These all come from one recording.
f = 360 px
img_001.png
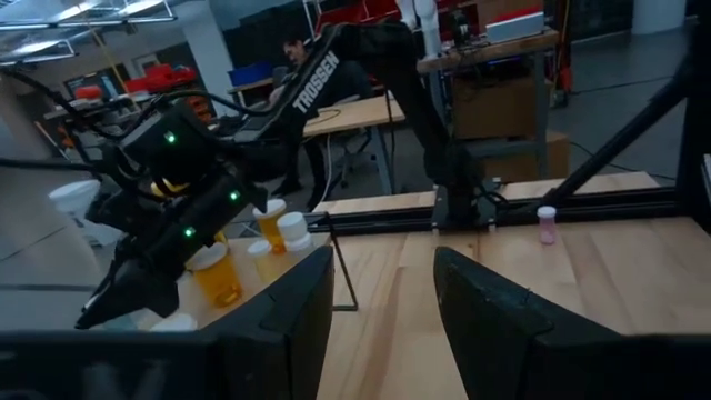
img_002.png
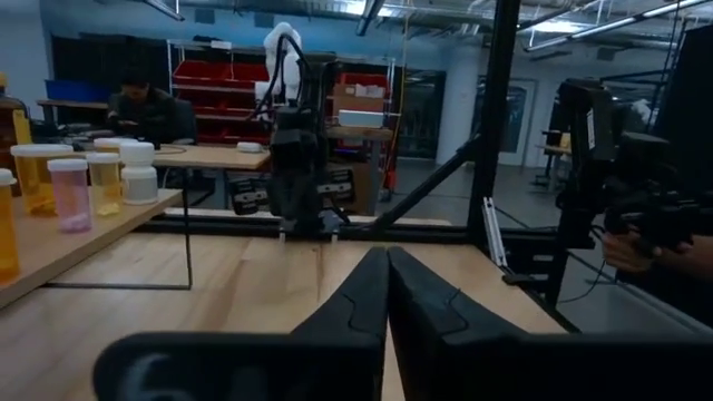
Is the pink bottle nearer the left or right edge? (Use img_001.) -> right
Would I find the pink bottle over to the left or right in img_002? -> left
